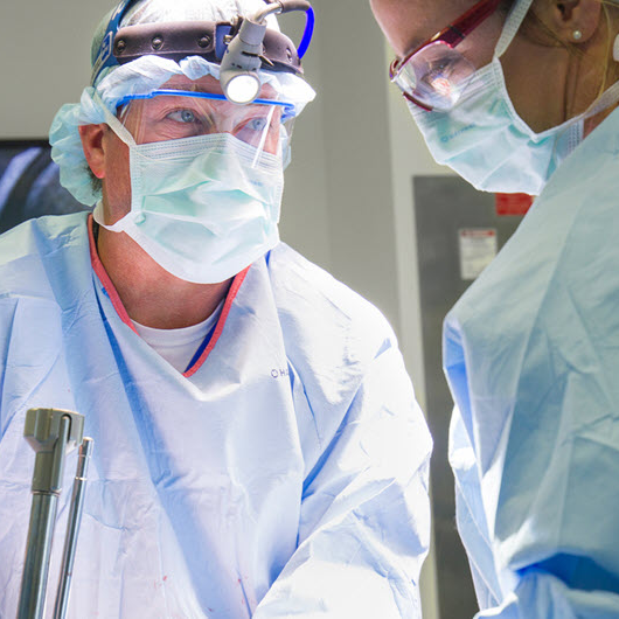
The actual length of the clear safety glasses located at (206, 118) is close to 0.16 meters.
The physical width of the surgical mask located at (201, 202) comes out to 0.14 meters.
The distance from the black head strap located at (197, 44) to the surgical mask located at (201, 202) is 0.14 meters.
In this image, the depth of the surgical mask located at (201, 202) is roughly 1.25 meters.
